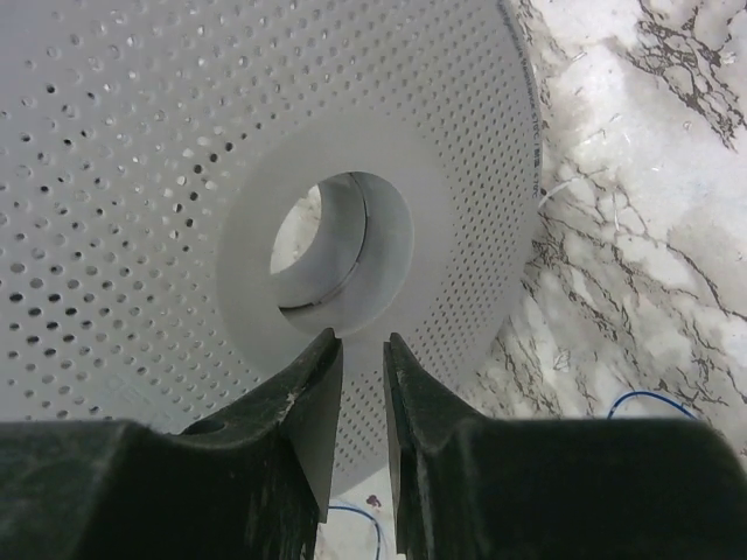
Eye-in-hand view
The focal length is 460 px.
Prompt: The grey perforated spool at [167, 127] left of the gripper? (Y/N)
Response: Y

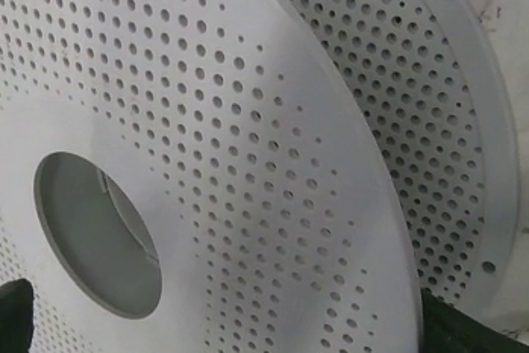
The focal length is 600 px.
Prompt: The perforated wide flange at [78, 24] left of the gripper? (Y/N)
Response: Y

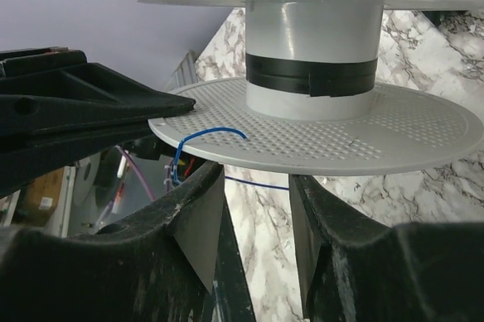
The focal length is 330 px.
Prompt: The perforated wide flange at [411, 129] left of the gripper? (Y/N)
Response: N

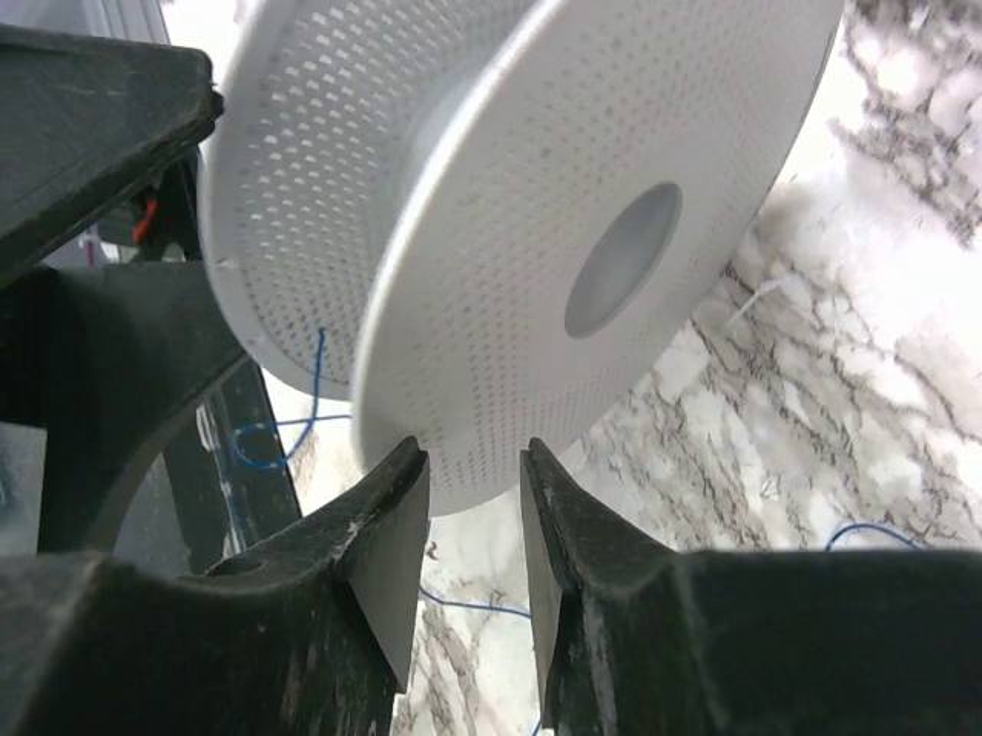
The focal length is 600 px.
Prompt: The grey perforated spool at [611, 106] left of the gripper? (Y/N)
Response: N

